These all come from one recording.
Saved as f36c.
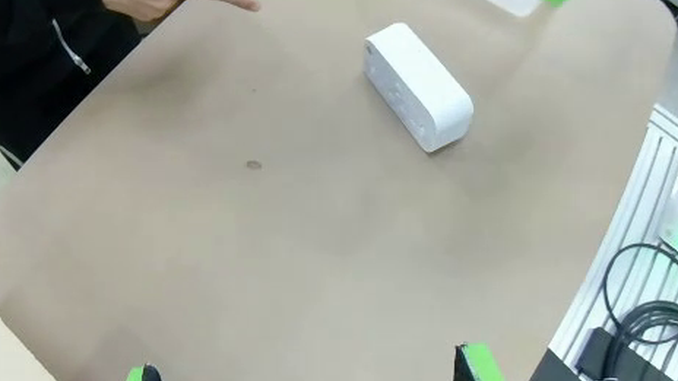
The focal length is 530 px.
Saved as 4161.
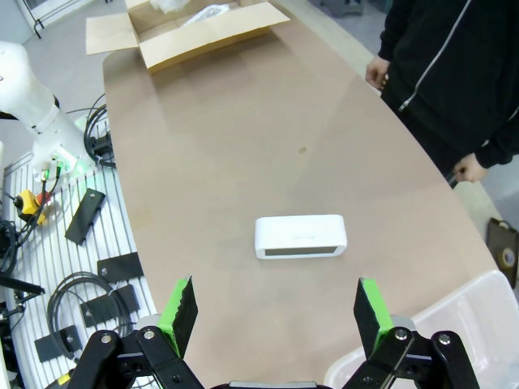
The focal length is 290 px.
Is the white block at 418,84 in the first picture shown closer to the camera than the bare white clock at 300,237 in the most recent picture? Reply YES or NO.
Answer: NO
